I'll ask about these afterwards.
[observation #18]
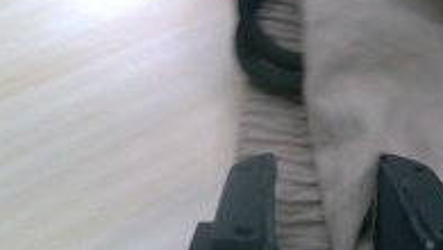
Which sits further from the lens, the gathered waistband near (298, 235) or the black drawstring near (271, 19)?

black drawstring

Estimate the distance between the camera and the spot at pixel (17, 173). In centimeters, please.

12.9

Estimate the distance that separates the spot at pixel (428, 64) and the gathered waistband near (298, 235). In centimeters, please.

6.6

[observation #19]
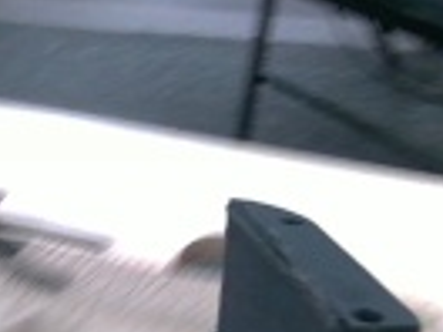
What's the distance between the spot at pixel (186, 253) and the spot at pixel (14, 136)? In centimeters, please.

13.8

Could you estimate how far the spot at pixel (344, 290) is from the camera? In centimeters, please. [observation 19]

8.1

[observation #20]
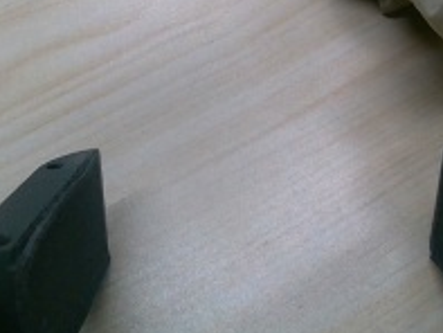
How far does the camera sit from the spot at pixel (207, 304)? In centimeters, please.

10.5

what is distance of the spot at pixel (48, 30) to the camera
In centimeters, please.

13.9

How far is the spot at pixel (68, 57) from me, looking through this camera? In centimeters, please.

13.5

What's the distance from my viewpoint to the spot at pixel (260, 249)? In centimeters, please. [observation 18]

7.4

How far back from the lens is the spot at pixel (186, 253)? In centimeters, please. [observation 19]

35.8

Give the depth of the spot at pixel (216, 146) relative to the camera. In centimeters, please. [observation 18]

13.2

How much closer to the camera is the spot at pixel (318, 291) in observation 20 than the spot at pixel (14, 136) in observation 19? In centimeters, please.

31.8

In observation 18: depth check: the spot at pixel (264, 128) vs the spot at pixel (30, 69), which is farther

spot at pixel (30, 69)

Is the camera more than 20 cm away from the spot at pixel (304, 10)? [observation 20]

Nope.

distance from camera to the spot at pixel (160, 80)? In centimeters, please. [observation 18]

14.6

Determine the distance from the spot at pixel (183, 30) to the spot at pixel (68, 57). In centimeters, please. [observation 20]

3.3

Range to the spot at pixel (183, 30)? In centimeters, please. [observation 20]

14.0

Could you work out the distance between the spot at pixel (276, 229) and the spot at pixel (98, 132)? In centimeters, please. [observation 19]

34.0

